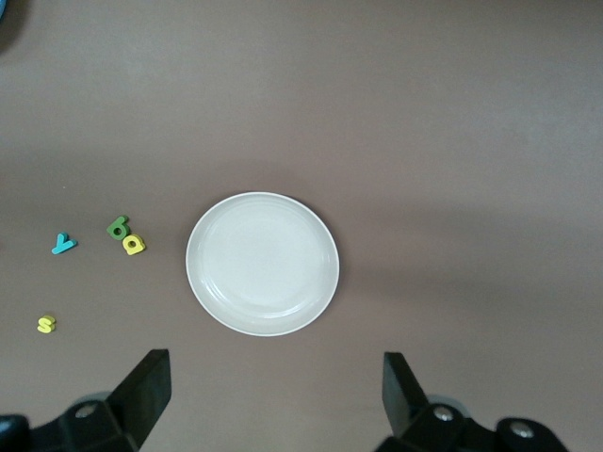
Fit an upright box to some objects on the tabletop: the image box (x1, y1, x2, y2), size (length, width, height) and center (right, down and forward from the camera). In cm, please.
1. white plate: [186, 192, 339, 336], [19.3, 19.3, 2.0], [-5.1, 5.3, 48.6] cm

